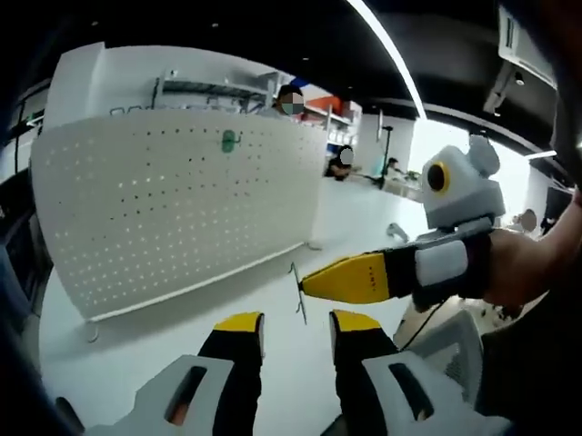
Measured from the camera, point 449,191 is 111mm away.
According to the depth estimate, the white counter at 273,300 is 398mm from the camera.
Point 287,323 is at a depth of 342mm.
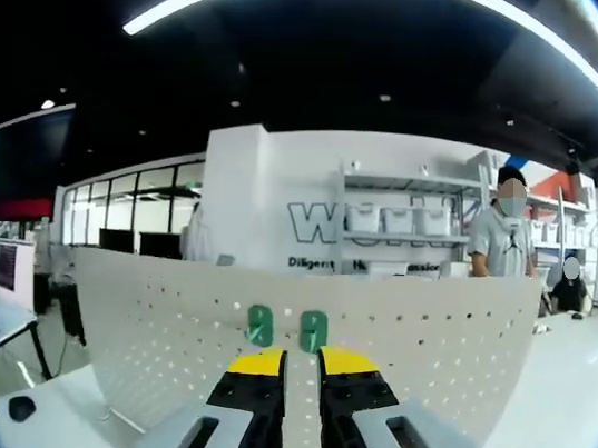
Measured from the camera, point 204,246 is 2555mm away.
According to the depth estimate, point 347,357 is 92mm from the camera.
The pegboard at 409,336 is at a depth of 186mm.
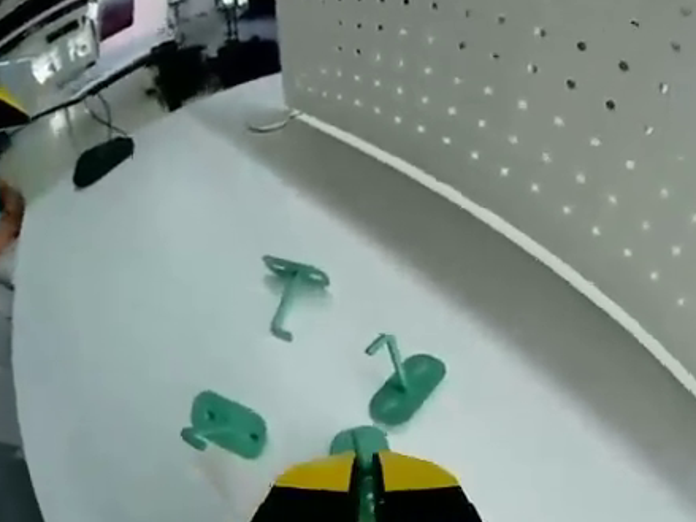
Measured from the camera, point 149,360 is 174mm away.
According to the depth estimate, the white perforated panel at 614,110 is 127mm from the camera.
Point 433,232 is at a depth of 241mm.
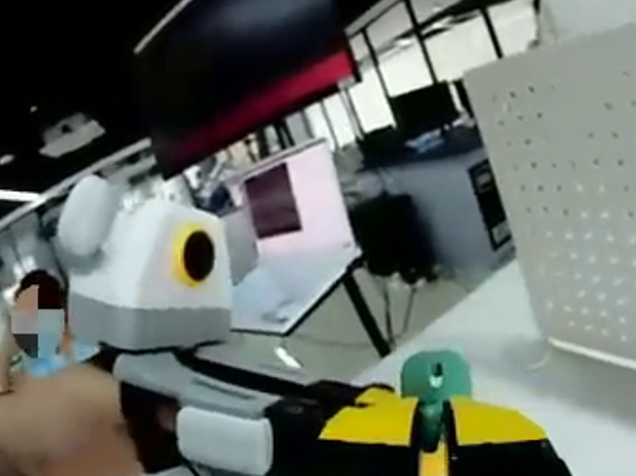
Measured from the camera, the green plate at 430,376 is 119mm away.
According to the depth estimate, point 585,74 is 260mm from the camera.
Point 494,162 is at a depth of 413mm.
